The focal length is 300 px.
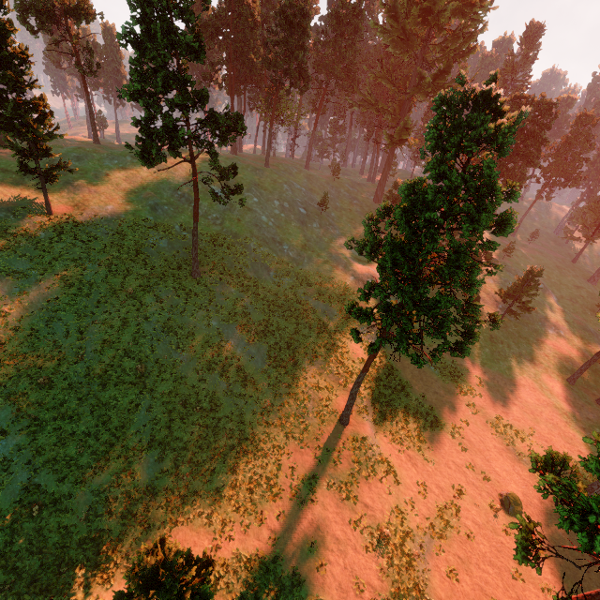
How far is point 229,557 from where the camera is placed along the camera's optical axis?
18156 mm

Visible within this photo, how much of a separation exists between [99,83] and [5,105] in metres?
59.7

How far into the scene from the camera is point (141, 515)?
1850 centimetres

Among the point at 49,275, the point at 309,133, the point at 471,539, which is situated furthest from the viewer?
the point at 309,133

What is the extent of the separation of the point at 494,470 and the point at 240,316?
26.5 m

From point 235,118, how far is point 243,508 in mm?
28562

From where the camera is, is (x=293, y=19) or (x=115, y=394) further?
(x=293, y=19)

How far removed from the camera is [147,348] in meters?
25.4

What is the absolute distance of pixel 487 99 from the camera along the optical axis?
11766mm

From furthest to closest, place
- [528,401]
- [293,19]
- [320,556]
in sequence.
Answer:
1. [293,19]
2. [528,401]
3. [320,556]

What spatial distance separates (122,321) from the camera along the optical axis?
26.0m

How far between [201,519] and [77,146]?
46.9 metres

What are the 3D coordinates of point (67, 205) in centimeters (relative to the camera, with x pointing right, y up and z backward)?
(-2509, 1019, -3244)

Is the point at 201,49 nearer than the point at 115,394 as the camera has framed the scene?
Yes

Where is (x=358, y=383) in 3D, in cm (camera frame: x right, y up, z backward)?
(459, -658, -2352)

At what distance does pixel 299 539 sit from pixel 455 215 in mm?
21502

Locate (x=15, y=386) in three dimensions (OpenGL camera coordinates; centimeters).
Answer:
(-1931, -589, -2036)

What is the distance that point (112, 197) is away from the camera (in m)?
35.5

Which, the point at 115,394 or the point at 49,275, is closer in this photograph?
the point at 115,394

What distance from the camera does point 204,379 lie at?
2588 centimetres

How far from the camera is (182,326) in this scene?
27953mm

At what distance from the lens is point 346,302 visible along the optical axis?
37.4 metres

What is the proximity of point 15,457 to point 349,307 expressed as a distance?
22321mm
